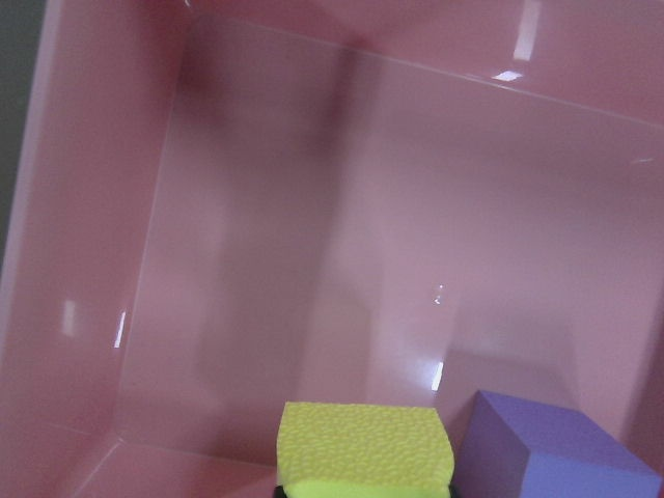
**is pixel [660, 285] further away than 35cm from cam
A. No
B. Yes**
A.

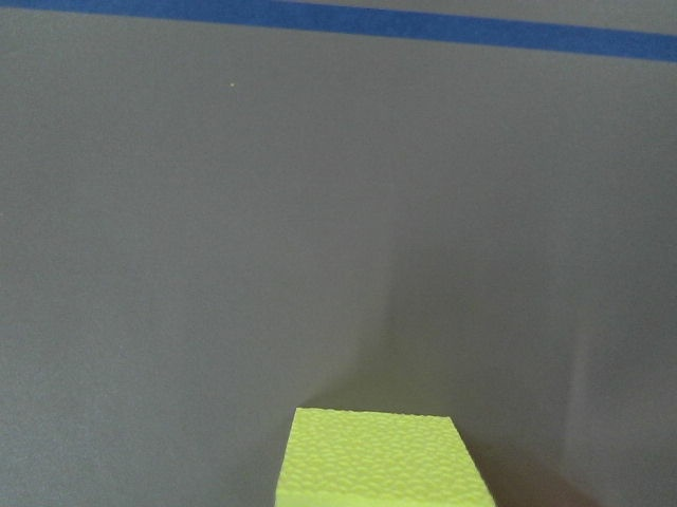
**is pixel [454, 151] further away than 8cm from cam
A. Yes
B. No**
A.

